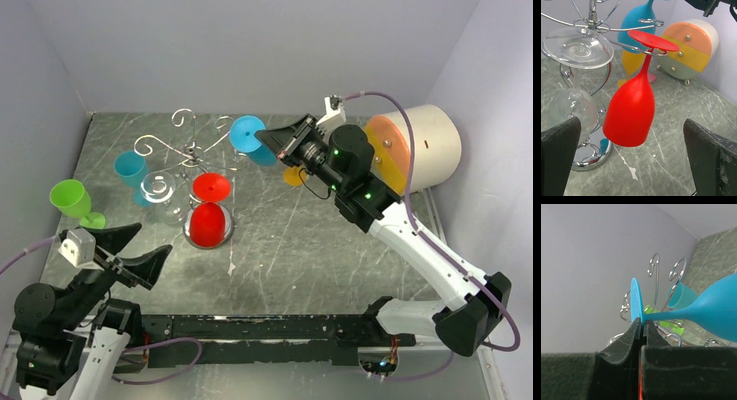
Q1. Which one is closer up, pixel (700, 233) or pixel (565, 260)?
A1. pixel (565, 260)

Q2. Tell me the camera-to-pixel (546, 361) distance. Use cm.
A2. 3.4

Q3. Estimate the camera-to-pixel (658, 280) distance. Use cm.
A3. 81.5

